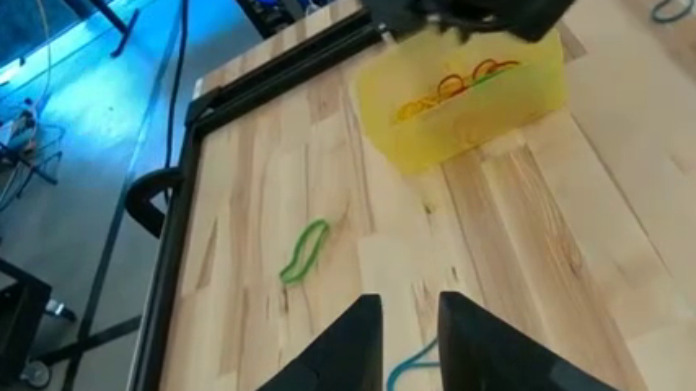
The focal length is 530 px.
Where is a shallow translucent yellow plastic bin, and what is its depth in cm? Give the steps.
Position in the image: (468, 103)
Edge pixels: (364, 128), (560, 40)
Size in the image = sqrt((560 - 364)**2 + (128 - 40)**2) = 215 px
Physical size ~ 19.2 cm
Distance from the camera = focal length * physical size / size in the image = 530 * 19.2 / 215 = 47.3 cm
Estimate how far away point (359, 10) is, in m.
0.748
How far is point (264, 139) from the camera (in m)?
0.699
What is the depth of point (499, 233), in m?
0.429
